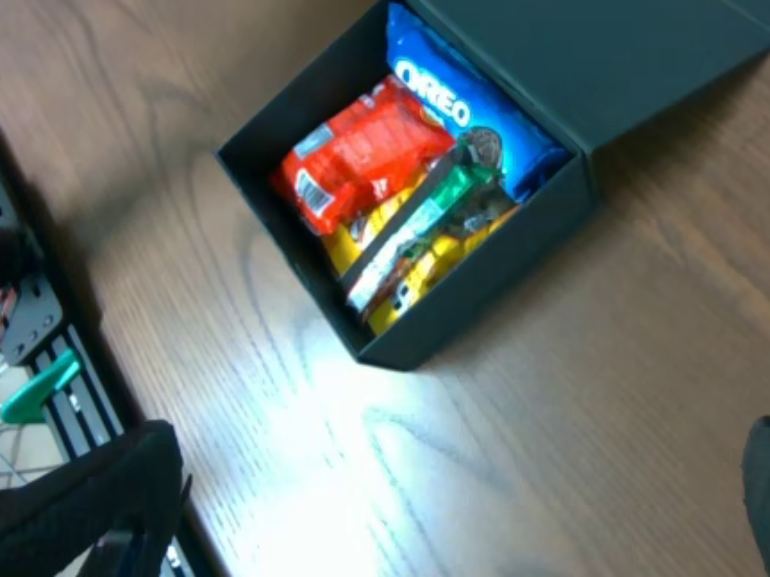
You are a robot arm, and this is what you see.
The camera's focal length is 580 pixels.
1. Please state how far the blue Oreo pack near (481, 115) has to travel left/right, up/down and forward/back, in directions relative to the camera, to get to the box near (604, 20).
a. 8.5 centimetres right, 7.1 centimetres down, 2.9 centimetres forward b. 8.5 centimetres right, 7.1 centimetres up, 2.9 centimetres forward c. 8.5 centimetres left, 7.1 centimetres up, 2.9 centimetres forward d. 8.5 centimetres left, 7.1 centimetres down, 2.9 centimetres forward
b
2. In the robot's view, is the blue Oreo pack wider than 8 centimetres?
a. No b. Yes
a
